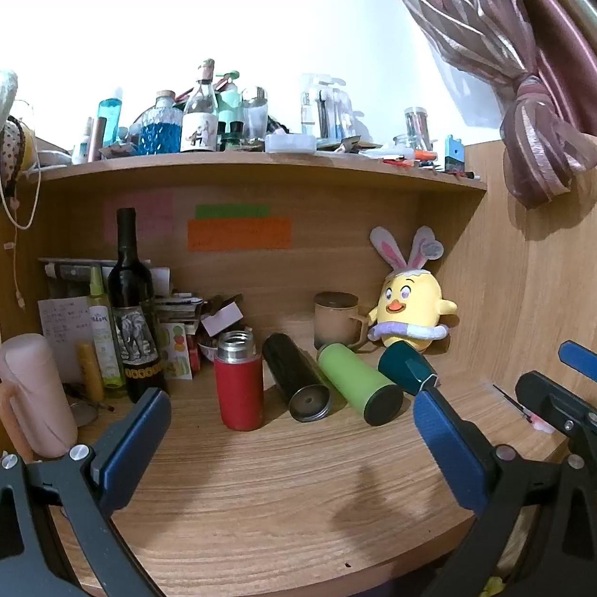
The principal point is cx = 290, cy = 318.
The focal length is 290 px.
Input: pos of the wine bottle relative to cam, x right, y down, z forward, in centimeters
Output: [-22.1, 0.1, 36.0]
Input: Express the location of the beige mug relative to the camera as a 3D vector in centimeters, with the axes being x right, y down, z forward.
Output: [8.4, 2.0, 56.8]
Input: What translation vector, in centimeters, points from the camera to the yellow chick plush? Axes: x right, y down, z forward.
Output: [23.9, 0.2, 54.8]
